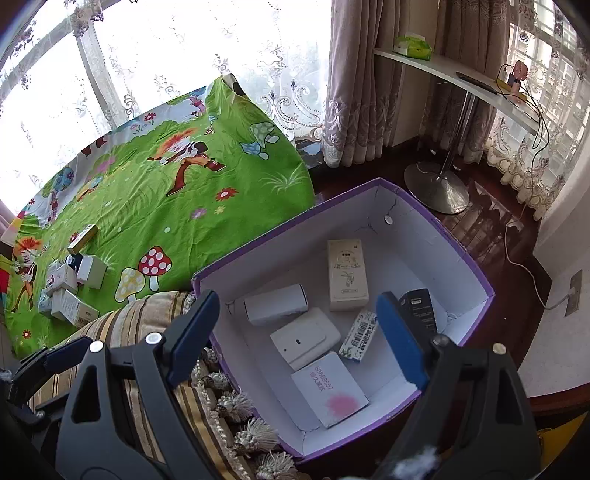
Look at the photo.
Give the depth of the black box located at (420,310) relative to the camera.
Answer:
27.4 cm.
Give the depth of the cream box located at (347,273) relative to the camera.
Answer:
30.6 cm.
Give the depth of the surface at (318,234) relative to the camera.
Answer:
33.4 cm.
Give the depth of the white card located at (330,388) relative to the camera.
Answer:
23.1 cm.
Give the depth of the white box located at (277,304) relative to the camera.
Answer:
29.8 cm.
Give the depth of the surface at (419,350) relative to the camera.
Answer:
6.5 cm.
